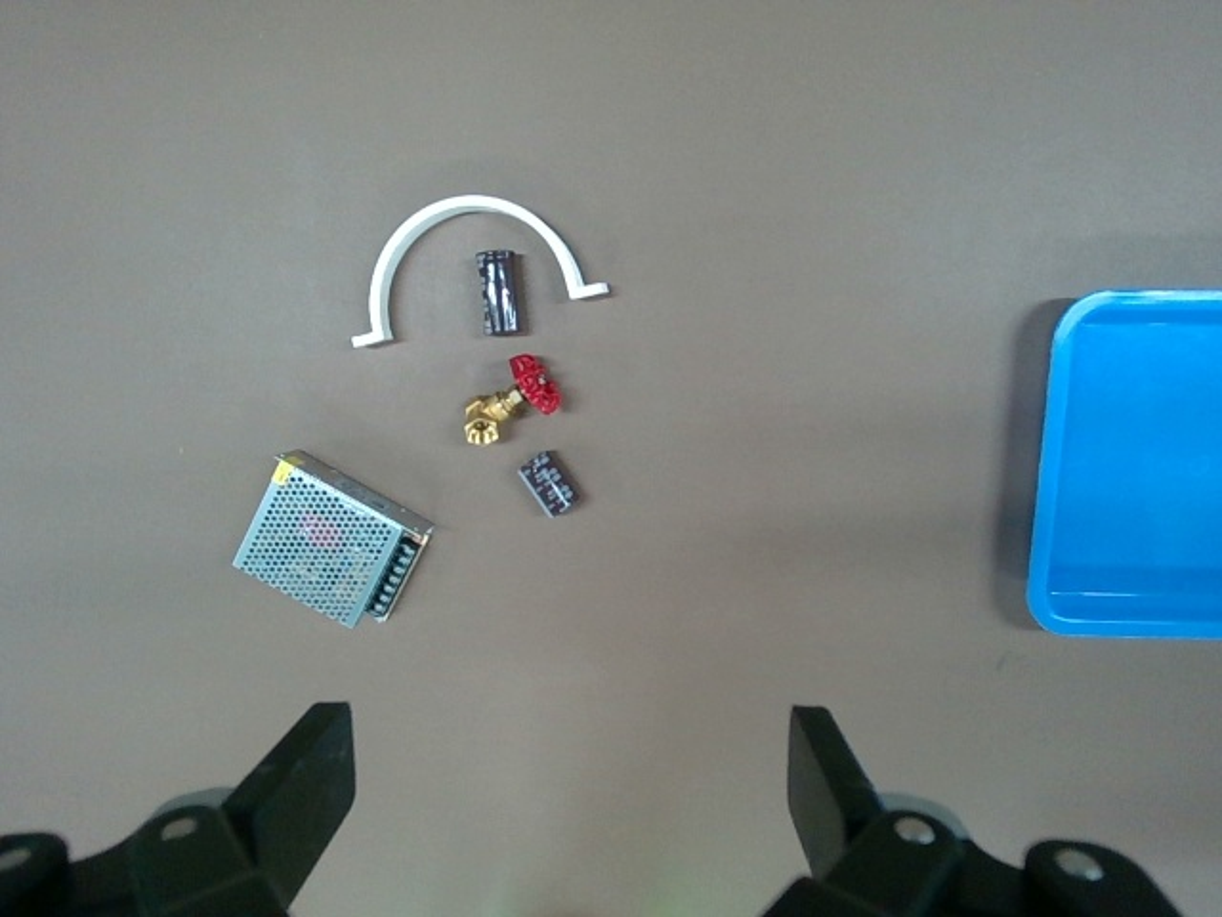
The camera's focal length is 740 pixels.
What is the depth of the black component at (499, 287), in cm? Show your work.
True size: about 6.4 cm
Edges: (495, 250), (505, 335)
Apparent size = sqrt((505 - 495)^2 + (335 - 250)^2) = 86 px
Distance from the camera = focal length * true size / apparent size = 740 * 6.4 / 86 = 55.1 cm
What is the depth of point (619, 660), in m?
0.63
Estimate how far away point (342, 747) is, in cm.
14.8
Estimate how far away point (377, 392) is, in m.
0.60
